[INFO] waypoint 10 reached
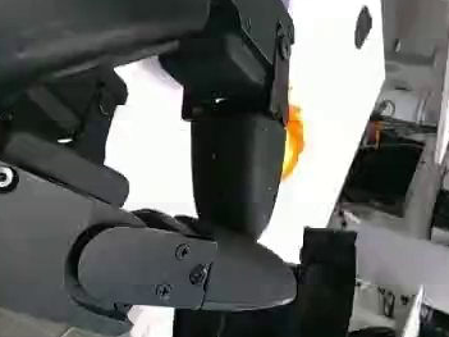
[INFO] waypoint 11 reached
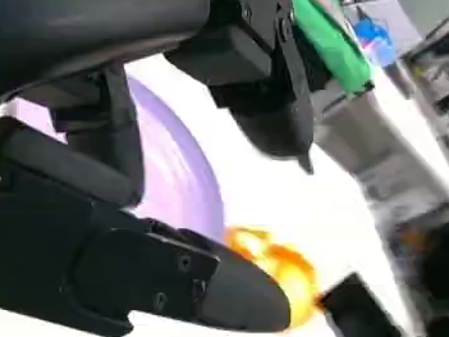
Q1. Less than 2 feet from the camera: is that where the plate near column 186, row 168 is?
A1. yes

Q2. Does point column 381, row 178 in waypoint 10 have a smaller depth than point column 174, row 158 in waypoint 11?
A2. no

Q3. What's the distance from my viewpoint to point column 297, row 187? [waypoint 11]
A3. approximately 2 feet

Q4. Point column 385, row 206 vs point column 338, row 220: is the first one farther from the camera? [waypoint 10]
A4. no

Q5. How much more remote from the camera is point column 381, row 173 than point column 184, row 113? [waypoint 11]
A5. approximately 3 feet

